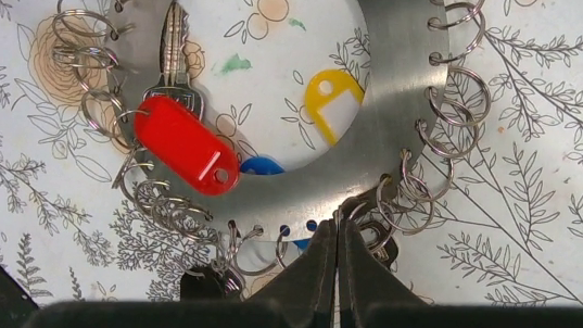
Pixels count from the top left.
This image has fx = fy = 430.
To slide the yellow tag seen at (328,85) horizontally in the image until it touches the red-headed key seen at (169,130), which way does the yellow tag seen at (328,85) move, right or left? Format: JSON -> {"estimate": "left"}
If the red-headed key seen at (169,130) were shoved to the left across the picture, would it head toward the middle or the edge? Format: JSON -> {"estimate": "the edge"}
